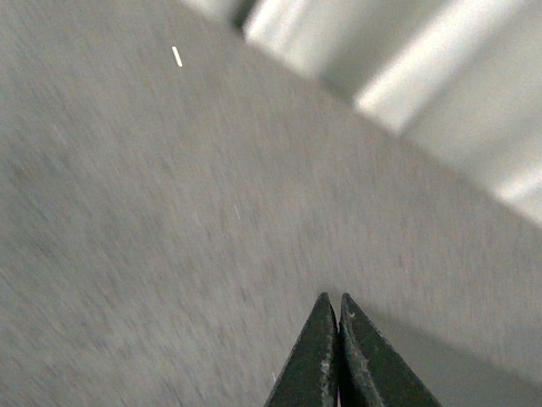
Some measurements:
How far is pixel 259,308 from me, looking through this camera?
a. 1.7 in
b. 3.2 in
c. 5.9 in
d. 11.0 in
d.
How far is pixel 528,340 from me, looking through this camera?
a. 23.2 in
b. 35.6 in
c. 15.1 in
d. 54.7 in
c.
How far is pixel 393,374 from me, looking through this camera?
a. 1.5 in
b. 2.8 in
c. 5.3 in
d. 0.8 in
b.
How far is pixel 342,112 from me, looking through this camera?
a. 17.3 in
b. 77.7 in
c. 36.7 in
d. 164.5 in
a.
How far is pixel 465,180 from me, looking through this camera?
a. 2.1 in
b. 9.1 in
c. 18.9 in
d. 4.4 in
c.
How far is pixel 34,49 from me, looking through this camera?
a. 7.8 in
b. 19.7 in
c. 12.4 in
c.
